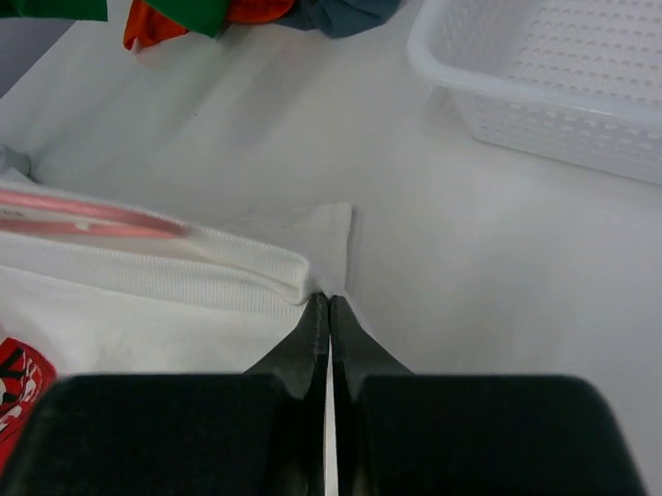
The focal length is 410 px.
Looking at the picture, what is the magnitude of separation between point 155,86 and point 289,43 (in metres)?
0.164

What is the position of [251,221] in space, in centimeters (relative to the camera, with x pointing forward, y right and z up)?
(35.4, -7.3, 2.7)

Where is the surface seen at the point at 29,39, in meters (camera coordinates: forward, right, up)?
(0.569, -0.433, 0.302)

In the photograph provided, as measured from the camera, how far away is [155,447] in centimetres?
3.0

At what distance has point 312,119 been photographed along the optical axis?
1.253ft

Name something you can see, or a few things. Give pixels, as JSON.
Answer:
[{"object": "white t-shirt", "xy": [156, 311]}]

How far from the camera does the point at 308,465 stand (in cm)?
6.2

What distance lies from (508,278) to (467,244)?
0.123 feet

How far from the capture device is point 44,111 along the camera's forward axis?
0.503 m

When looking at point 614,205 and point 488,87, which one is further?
point 614,205

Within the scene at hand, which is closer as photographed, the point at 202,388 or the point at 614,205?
the point at 202,388

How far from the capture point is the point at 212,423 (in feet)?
0.103

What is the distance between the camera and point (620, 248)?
268mm

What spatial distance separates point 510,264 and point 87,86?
1.736 ft

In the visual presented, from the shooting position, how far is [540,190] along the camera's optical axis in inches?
11.69

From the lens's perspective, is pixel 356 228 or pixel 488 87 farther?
pixel 356 228

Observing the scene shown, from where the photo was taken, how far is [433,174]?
1.069 ft

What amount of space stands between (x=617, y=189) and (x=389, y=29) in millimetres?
256
